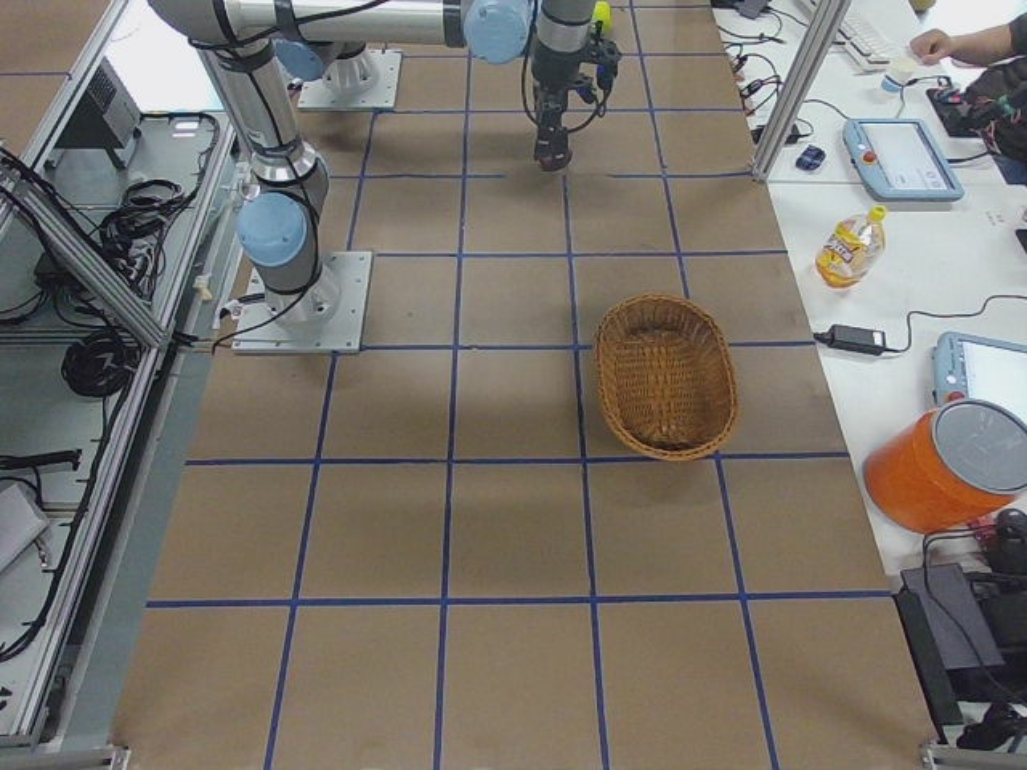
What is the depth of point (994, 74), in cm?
182.3
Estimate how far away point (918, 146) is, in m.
1.53
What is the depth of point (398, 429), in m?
1.09
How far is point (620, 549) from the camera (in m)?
0.98
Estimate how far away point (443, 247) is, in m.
1.31
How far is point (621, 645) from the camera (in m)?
0.91
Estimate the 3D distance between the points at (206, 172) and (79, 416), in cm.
109.4
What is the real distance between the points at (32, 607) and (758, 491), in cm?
181.9
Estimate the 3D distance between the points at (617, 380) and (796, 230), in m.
0.69
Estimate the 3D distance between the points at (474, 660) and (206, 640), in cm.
41.7
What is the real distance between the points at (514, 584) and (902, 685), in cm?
59.2
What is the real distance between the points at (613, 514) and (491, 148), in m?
0.95
